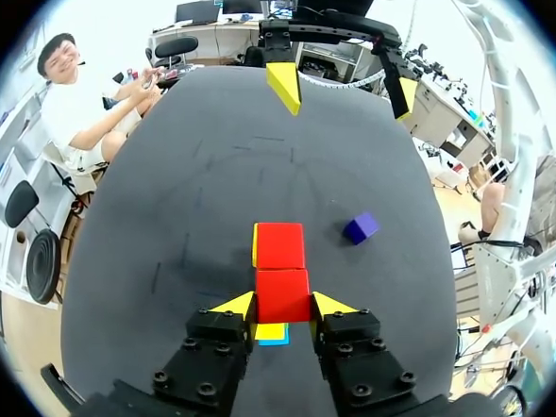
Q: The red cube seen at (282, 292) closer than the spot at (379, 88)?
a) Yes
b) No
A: a)
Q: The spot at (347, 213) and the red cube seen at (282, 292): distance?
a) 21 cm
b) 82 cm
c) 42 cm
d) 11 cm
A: a)
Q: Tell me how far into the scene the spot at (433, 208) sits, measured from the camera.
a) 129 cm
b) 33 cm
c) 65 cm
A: b)
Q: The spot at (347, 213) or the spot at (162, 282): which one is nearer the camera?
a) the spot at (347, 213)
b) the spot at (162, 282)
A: b)
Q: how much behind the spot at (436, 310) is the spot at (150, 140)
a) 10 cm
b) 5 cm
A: a)
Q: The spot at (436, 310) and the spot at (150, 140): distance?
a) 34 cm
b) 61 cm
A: b)
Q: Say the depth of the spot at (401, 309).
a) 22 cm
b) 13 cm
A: a)
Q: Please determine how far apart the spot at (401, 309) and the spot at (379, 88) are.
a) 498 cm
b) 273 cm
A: b)
